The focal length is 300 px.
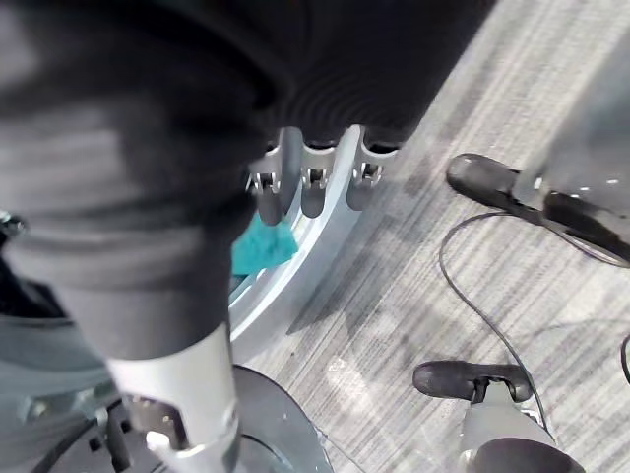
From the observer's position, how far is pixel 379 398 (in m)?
0.601

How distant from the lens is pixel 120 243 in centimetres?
4.6

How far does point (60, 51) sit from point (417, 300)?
0.592m

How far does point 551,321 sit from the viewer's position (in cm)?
48.2

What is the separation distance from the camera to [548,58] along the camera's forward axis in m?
0.461

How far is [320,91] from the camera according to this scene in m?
0.061

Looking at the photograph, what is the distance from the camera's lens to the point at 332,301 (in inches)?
24.76

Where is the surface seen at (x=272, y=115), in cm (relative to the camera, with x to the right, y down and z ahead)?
(-0.7, -2.6, 5.9)

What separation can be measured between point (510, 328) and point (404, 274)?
0.194 m

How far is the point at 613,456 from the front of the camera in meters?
0.456

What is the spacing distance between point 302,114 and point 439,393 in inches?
23.38

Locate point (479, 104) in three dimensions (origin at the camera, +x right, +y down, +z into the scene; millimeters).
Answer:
(295, -243, 502)

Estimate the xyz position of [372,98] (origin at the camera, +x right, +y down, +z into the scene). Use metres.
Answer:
(0.015, -0.034, 0.067)

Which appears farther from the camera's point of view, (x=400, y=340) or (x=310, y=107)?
(x=400, y=340)

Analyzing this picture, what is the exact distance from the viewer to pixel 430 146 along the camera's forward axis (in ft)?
1.759

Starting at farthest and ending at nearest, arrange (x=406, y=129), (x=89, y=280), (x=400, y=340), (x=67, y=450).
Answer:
(x=400, y=340), (x=67, y=450), (x=406, y=129), (x=89, y=280)

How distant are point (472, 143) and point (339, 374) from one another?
514 millimetres

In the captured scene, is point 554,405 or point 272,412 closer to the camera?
point 272,412

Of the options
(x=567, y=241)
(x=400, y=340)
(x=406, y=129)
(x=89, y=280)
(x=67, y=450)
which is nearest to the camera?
(x=89, y=280)

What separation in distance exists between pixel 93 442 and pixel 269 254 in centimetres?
22.5

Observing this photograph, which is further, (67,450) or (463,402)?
(463,402)

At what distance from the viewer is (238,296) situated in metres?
0.353

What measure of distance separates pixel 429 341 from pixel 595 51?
53.2 centimetres
